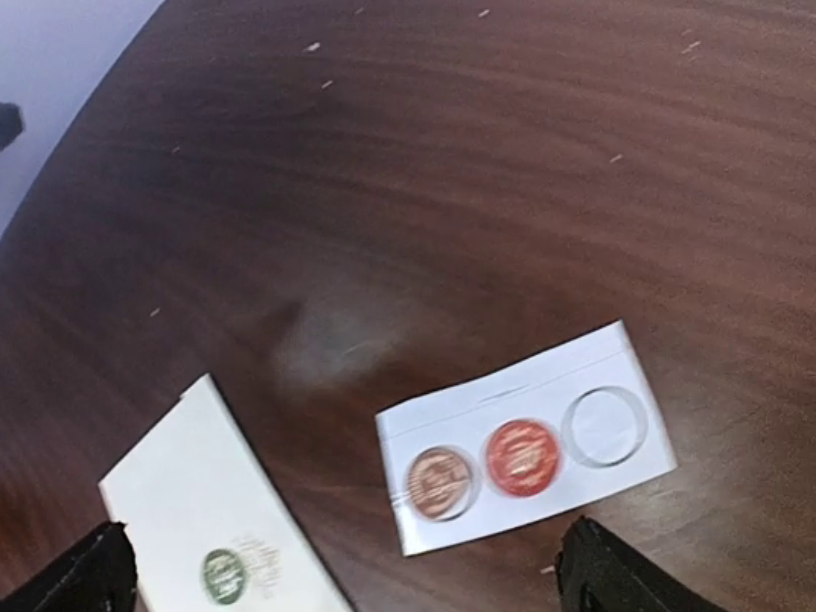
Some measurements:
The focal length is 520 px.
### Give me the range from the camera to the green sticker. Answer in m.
0.232 meters

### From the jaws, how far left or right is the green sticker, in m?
left 0.060 meters

